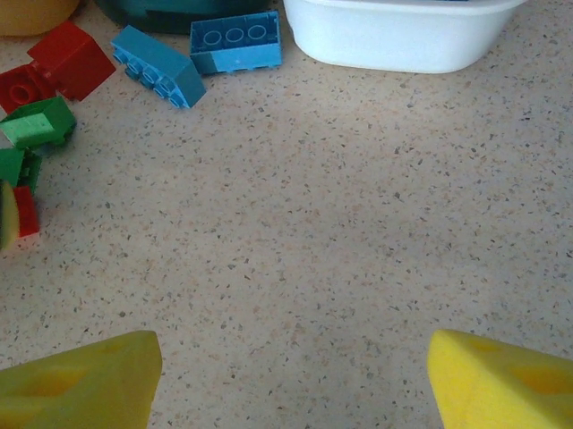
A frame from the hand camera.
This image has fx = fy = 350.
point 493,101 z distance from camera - 23.3 centimetres.
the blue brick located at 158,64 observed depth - 23.2 centimetres.
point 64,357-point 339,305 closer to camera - Point 64,357.
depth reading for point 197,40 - 25.3 centimetres.
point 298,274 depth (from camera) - 20.6 centimetres.
